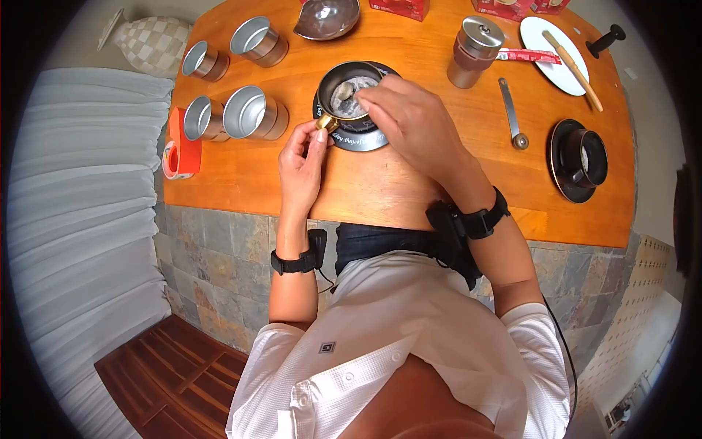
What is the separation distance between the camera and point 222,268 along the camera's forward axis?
1.439m

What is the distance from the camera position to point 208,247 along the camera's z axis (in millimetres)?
1463

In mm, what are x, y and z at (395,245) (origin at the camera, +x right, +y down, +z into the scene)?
(101, 56, 510)

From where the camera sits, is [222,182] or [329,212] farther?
[222,182]

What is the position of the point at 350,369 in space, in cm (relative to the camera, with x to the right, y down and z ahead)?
(-0.1, 13.6, 17.2)

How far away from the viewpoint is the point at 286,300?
334 millimetres

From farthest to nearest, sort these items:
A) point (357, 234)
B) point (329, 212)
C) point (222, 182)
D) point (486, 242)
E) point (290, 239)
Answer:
point (357, 234) → point (222, 182) → point (329, 212) → point (290, 239) → point (486, 242)

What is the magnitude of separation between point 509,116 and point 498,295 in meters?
0.277

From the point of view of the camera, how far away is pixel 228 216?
52.09 inches

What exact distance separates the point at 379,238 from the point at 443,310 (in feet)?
0.975

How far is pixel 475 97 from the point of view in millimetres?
264

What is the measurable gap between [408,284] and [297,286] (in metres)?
0.170

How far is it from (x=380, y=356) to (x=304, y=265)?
193mm

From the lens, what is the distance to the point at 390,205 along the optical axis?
32.3 cm

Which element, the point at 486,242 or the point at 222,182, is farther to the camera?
the point at 222,182

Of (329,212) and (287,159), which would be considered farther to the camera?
(329,212)

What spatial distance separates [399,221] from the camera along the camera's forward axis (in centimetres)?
32.4

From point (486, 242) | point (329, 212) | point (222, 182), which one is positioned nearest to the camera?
point (486, 242)

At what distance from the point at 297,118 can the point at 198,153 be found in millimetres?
256

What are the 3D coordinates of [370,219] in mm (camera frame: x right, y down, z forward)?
(28, -3, 334)

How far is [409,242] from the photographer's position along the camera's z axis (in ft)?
1.649

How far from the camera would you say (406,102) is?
0.174 meters

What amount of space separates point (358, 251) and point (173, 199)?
0.495 metres
